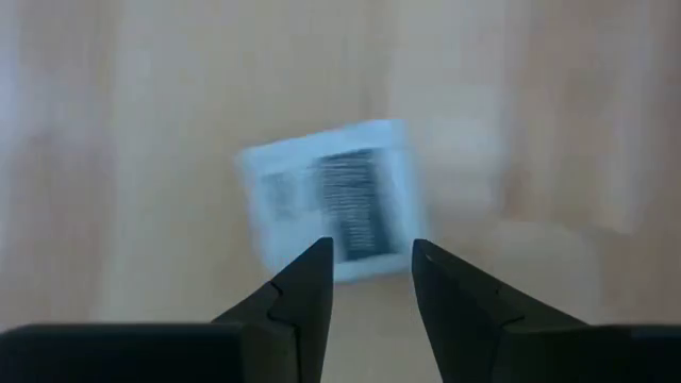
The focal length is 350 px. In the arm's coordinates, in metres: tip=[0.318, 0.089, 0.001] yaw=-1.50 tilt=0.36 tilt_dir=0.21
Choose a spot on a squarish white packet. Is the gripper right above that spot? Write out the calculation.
Squarish white packet: pixel (332, 199)
Spot straight below the gripper: (375, 248)
Offset right in the picture ~ -0.015 m
Offset up in the picture ~ 0.017 m
Picture right, in the arm's axes = (cos(yaw), sin(yaw)) = (cos(-1.50), sin(-1.50)) = (0.071, -0.997)
Picture up, in the arm's axes = (-sin(yaw), cos(yaw)) = (0.997, 0.071)
Move = offset right * picture right + offset up * picture up = -0.015 * (0.071, -0.997) + 0.017 * (0.997, 0.071) = (0.016, 0.016) m
New position = tip + move = (0.318, 0.089) + (0.016, 0.016) = (0.334, 0.105) m
Length of the move = sqrt(0.016**2 + 0.016**2) = 0.023 m
Lined up (within 0.02 m)? 0.023 >= 0.02, so no
